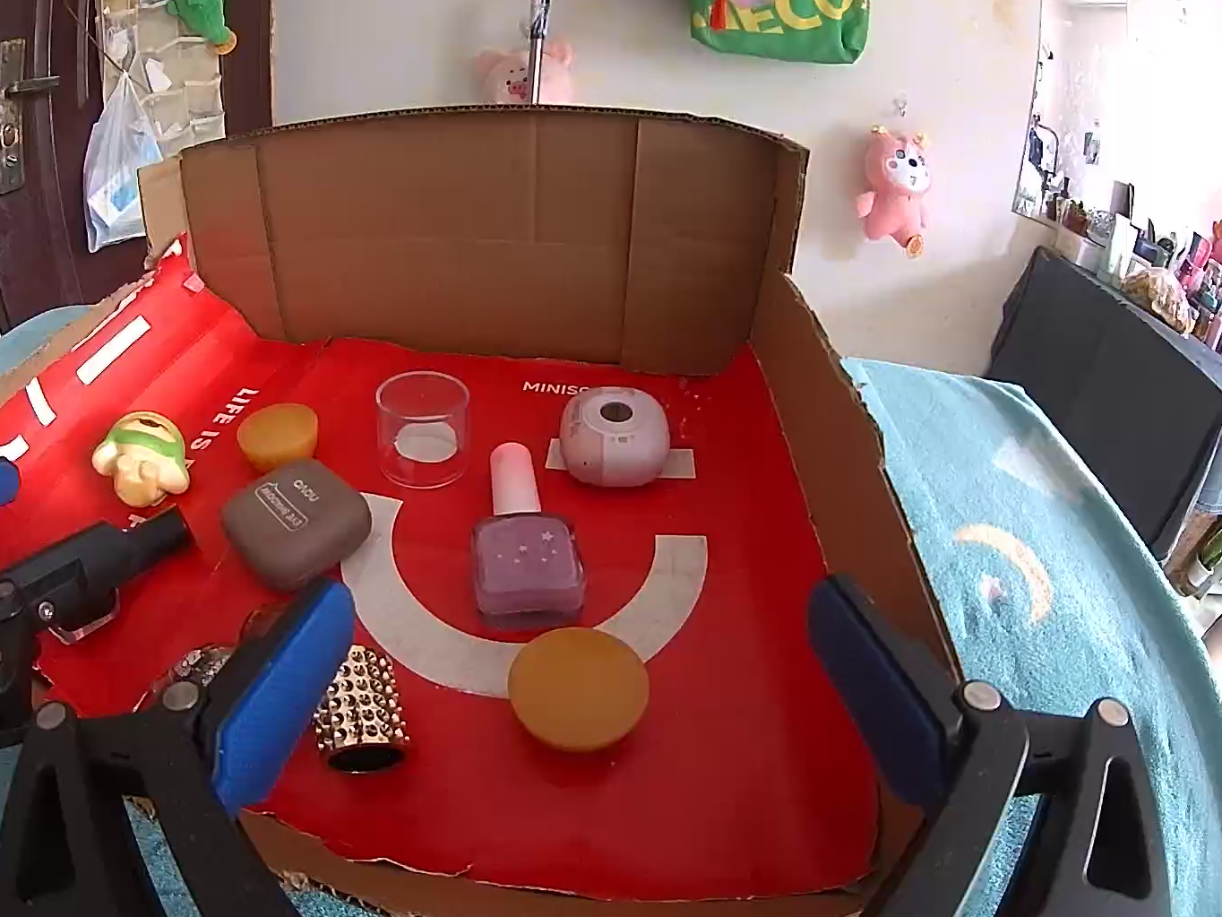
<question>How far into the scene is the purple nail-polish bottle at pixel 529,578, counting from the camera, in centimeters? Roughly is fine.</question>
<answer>About 16 centimeters.</answer>
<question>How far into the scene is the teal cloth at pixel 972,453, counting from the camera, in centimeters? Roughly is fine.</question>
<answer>About 26 centimeters.</answer>
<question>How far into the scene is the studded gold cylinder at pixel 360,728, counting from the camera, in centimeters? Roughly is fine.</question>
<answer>About 11 centimeters.</answer>
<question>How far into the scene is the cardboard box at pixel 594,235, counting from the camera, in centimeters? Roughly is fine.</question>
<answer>About 26 centimeters.</answer>
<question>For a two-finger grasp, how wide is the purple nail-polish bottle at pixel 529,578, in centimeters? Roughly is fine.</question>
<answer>Around 3 centimeters across.</answer>
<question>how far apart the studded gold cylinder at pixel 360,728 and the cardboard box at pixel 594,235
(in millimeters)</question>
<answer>Looks like 232 millimeters.</answer>
